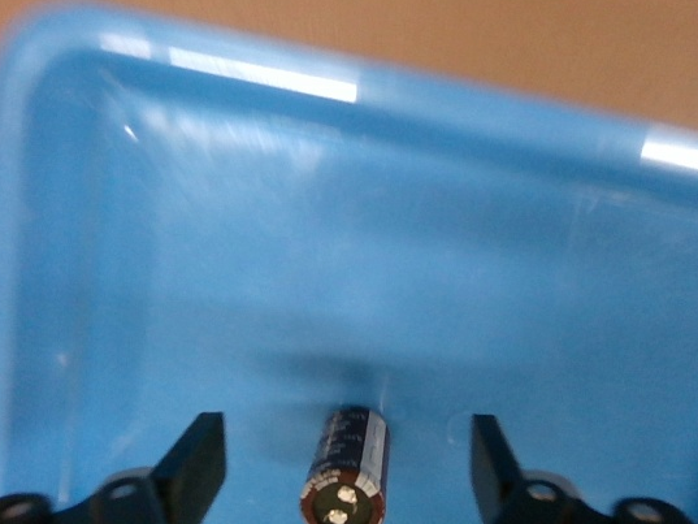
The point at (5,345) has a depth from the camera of 20.2 centimeters.
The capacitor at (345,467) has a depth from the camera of 17.3 centimeters.
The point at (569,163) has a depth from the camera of 17.3 centimeters.
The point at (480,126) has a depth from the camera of 16.5 centimeters.
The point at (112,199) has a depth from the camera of 20.7 centimeters.
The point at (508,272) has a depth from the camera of 19.6 centimeters.
